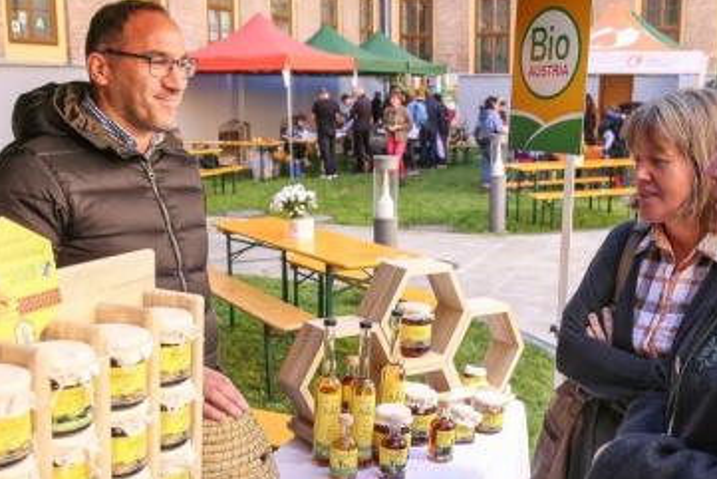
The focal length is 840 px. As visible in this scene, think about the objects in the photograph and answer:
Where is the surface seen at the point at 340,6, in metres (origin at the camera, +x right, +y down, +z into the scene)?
(-0.51, -6.69, 24.72)

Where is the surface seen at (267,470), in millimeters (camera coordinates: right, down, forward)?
(-170, 428, 1550)

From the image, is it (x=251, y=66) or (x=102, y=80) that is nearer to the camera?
(x=102, y=80)

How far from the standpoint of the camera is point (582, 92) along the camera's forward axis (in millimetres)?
3062

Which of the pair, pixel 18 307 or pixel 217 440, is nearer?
pixel 18 307

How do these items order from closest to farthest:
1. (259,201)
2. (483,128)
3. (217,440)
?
(217,440) < (259,201) < (483,128)

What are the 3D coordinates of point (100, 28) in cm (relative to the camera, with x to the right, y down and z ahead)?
(-68, -55, 227)

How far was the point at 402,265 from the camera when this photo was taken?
262 cm

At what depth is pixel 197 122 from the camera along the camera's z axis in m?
18.9

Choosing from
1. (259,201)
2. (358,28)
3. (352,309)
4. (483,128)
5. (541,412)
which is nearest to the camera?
(541,412)

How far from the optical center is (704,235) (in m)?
2.05

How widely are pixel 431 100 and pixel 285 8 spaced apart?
5.11 meters

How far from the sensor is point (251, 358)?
5.80 metres

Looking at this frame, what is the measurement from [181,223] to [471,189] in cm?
1344

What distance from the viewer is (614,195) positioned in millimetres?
12655

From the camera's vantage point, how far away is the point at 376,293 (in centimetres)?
261

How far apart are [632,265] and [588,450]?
49cm

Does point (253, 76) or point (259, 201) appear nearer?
point (259, 201)

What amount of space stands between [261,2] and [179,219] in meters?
19.5

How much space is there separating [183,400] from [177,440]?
0.07 m

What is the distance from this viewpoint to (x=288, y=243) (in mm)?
6109

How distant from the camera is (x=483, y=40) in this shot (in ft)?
87.1

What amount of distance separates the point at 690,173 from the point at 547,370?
3.81 m
